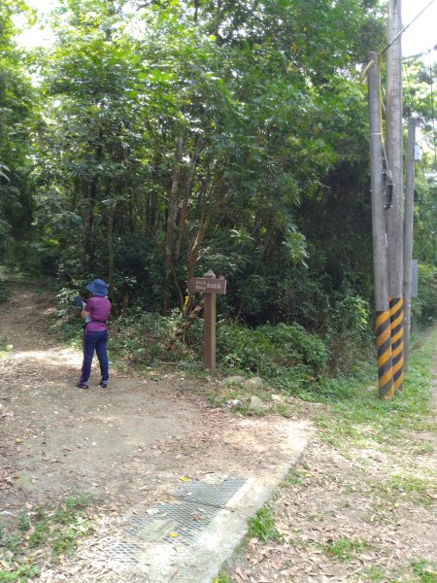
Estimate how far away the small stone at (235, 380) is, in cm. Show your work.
Edge pixels: (224, 379), (244, 380)
Actual span ≈ 35.6 cm
Span in the image = √((244 - 224)² + (380 - 379)²) = 20 px
Focal length ≈ 510 px
Distance from the camera = focal length × actual span / span in the image = 510 × 35.6 / 20 = 907.8 cm
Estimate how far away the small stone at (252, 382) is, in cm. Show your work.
Edge pixels: (243, 383), (262, 383)
Actual span ≈ 32.6 cm
Span in the image = 262 - 243 = 19 px
Distance from the camera = focal length × actual span / span in the image = 510 × 32.6 / 19 = 875.1 cm
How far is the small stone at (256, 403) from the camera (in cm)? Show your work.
Edge pixels: (256, 396), (256, 413)
Actual span ≈ 26.9 cm
Span in the image = 413 - 396 = 17 px
Distance from the camera = focal length × actual span / span in the image = 510 × 26.9 / 17 = 807.0 cm
